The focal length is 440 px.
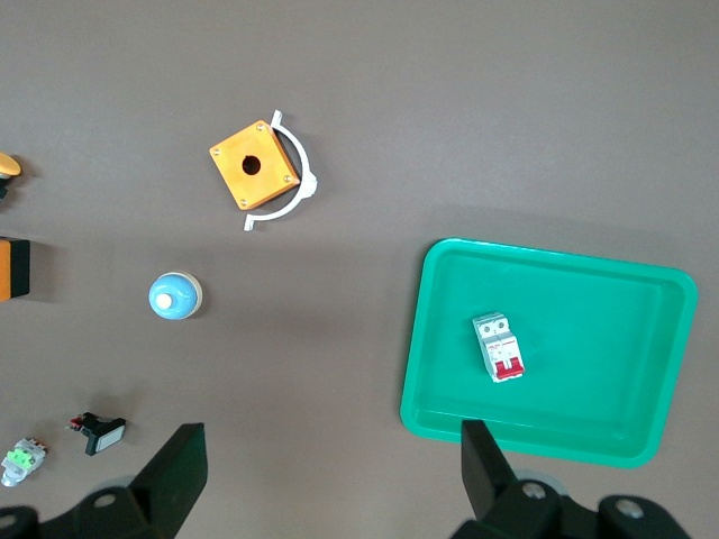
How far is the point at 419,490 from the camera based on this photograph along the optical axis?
0.605 m

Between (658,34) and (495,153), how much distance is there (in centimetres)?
22.5

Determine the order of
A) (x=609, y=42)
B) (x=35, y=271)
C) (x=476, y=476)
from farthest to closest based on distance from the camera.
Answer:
1. (x=35, y=271)
2. (x=609, y=42)
3. (x=476, y=476)

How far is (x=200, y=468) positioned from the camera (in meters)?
0.146

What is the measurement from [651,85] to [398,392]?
48.8 cm

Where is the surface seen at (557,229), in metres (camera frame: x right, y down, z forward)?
(0.244, -0.052, 0.541)

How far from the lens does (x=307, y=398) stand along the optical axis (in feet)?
1.950

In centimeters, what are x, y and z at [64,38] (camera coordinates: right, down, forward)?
(-37.2, -29.1, 53.9)

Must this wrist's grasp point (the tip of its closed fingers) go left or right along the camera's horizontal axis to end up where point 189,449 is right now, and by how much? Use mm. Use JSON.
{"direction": "left", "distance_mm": 43}

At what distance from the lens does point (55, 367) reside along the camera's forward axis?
608 millimetres

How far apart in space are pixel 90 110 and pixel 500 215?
538 millimetres

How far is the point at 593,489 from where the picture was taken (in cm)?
59.0

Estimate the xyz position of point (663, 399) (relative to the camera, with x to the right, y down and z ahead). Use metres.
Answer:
(0.377, 0.160, 0.539)

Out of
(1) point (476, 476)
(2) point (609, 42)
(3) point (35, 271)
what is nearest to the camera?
(1) point (476, 476)

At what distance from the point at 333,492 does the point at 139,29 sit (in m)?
0.661

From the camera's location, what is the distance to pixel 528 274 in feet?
1.804

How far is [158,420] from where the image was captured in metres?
0.612

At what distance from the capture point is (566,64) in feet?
1.675

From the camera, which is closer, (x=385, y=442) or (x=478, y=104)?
(x=478, y=104)

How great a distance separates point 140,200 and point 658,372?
69.8 centimetres

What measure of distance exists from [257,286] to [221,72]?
0.893 ft

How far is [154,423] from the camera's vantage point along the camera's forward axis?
0.613 m

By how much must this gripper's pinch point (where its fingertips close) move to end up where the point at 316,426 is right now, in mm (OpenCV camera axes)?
(-53, 154, 436)

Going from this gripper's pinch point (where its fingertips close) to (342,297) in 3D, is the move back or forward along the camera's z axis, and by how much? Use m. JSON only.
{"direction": "forward", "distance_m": 0.406}

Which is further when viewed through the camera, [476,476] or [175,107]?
[175,107]

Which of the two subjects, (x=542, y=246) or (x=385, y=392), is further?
(x=385, y=392)

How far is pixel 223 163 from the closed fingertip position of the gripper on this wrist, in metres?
0.401
